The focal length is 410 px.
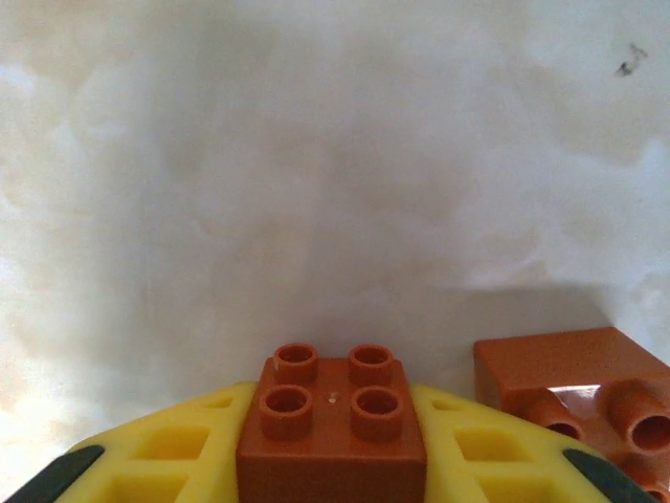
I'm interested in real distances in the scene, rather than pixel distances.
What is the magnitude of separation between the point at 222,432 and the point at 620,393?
2.83 inches

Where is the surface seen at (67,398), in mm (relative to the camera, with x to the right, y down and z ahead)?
(-66, 37, 104)

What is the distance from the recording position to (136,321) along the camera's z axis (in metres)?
0.10

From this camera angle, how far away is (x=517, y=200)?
0.08 m

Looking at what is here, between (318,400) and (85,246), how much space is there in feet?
0.20

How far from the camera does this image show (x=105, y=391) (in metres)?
0.10

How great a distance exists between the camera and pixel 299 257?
0.296 ft

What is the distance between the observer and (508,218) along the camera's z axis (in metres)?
0.09

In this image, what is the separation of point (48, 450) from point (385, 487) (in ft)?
0.31

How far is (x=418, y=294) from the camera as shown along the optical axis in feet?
0.30

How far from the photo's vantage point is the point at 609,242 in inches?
3.37

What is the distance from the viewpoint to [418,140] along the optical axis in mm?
82

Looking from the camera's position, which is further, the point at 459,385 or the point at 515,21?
the point at 459,385

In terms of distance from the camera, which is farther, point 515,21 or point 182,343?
point 182,343

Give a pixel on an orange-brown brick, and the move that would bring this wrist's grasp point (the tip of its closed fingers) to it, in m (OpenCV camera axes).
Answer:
[333, 414], offset (0.000, -0.004, -0.016)

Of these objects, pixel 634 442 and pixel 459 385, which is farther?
pixel 459 385

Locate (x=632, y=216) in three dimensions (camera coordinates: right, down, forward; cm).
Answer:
(6.3, -0.8, 8.4)

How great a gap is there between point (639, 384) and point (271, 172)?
80 millimetres
